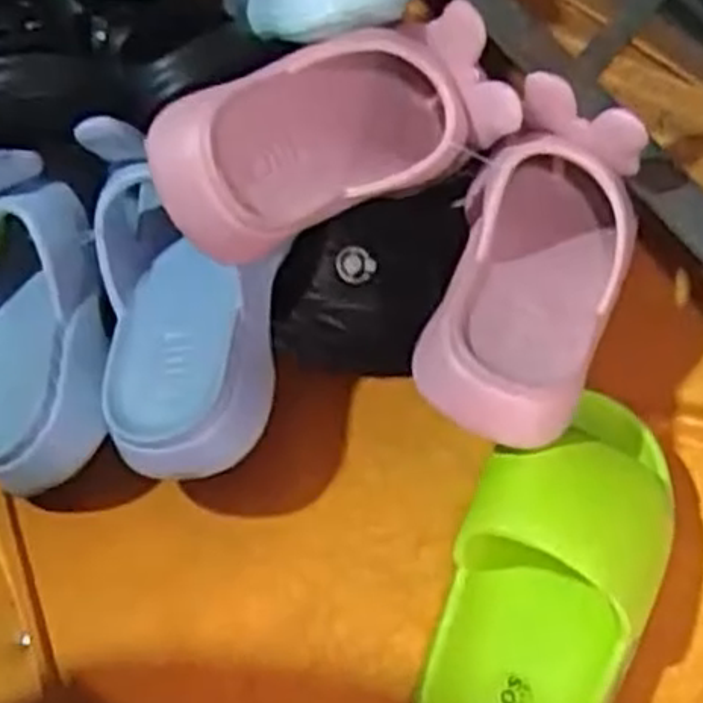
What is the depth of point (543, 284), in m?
0.50
